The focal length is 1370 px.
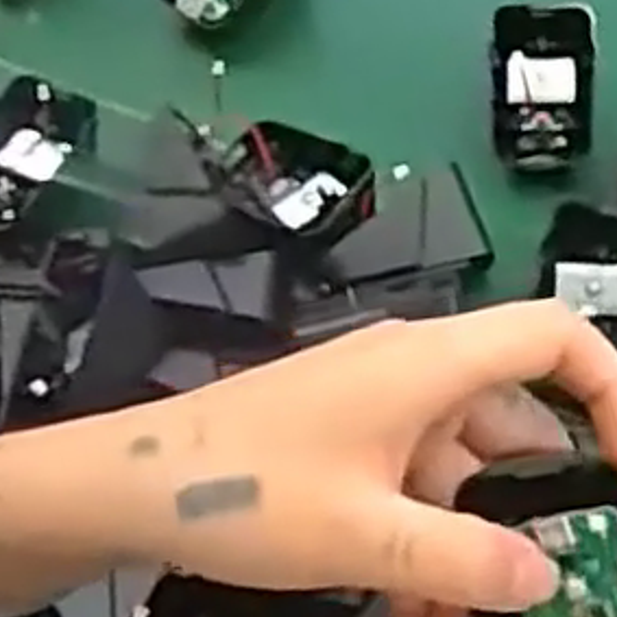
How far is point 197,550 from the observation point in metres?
0.341

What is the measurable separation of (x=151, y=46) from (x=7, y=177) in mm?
138

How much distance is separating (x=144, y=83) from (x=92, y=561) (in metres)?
0.372

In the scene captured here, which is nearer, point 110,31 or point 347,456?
point 347,456

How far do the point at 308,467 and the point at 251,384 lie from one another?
0.032 m

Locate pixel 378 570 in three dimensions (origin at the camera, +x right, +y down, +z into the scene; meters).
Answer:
(0.017, 0.061, 0.326)

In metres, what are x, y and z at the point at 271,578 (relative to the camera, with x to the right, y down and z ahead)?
(-0.008, 0.065, 0.338)

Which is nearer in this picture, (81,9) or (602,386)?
(602,386)

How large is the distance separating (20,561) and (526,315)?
0.482 feet

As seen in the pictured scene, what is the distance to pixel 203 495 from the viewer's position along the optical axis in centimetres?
33.6

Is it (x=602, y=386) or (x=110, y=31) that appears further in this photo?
(x=110, y=31)

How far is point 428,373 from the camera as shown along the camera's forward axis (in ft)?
1.132

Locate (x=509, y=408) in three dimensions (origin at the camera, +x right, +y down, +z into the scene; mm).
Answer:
(54, 27, 371)

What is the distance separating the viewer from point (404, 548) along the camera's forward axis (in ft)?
1.062

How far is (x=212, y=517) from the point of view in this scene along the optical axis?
1.090 feet

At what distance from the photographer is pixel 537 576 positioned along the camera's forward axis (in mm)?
333

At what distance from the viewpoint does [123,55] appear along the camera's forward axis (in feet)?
2.264

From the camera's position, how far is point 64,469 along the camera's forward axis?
35.8 centimetres

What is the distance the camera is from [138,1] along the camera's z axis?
0.681 meters

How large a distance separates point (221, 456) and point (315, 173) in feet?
0.783

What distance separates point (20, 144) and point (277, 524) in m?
0.300
